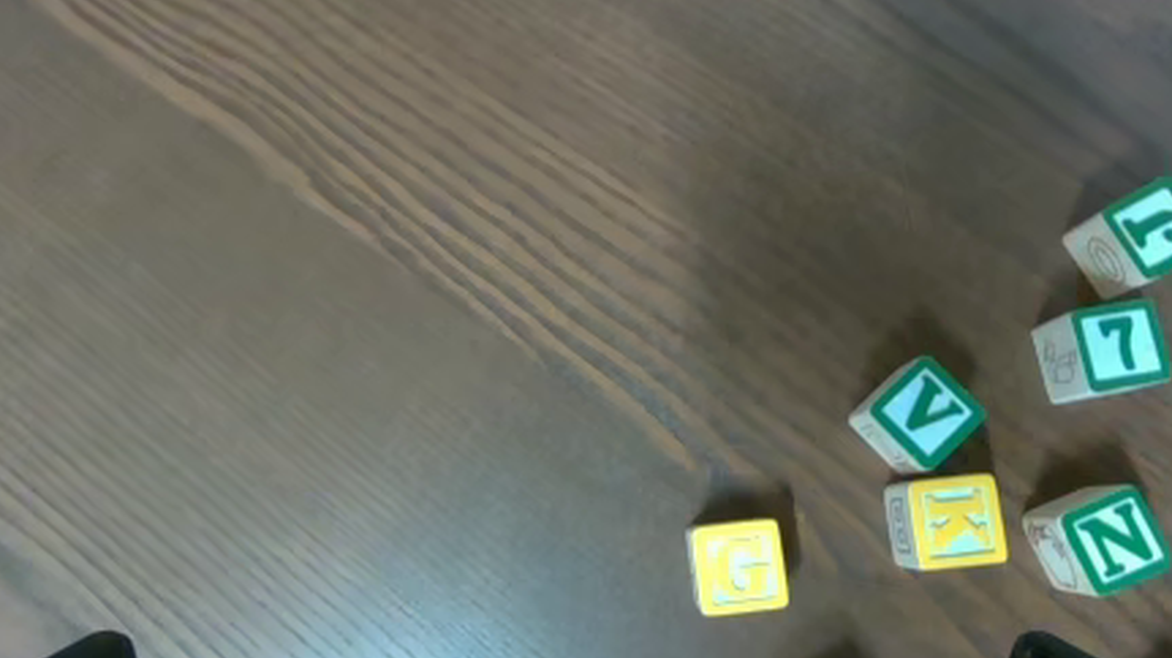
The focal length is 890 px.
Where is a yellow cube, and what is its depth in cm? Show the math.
Location: (732, 550)
Edge pixels: (732, 522), (743, 613)
Size in the image = sqrt((743 - 732)**2 + (613 - 522)**2) = 92 px
Actual size ~ 3.1 cm
Distance from the camera = focal length * actual size / size in the image = 890 * 3.1 / 92 = 30.0 cm
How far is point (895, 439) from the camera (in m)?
0.31
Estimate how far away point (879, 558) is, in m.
0.33
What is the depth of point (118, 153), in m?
0.38
